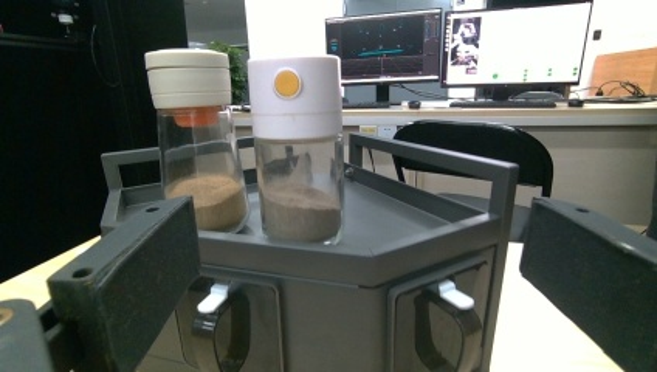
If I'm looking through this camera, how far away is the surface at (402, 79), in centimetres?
Maybe 181.3 cm.

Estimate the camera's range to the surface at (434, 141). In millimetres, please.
It's 1007 mm away.

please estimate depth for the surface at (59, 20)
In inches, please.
I'd estimate 52.2 in.

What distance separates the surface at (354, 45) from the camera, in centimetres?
The camera is 183.5 cm from the surface at (354, 45).

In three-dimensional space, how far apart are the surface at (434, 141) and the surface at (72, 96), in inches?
Estimated: 56.7 in.

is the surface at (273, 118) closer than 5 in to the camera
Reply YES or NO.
NO

